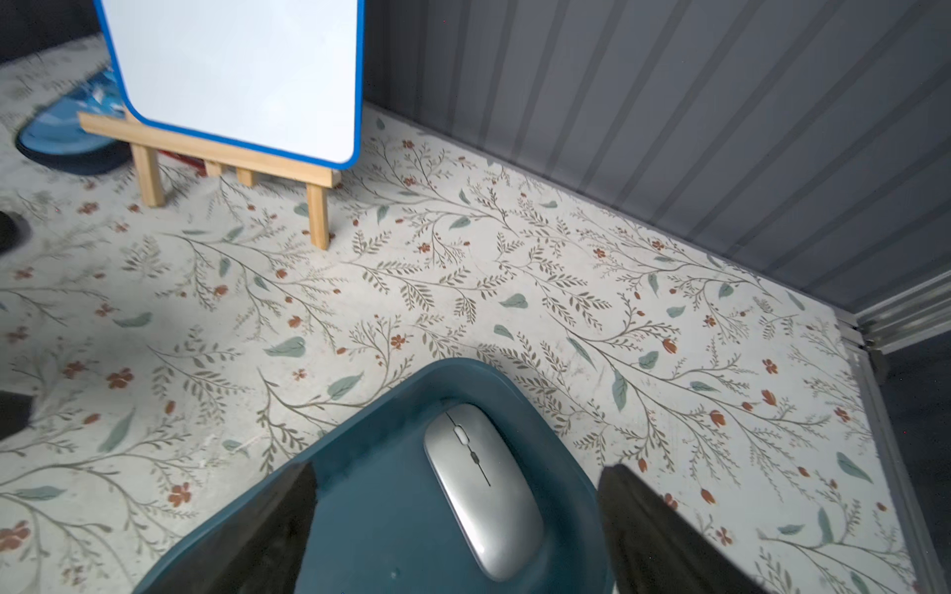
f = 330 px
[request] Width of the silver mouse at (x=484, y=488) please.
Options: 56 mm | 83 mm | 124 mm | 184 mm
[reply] 56 mm
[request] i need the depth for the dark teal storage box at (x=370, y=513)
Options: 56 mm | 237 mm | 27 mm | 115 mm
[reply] 237 mm
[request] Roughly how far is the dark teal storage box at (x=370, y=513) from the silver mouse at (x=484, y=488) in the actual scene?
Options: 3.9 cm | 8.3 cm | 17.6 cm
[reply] 8.3 cm
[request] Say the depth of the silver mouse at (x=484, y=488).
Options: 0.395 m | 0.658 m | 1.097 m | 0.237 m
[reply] 0.237 m
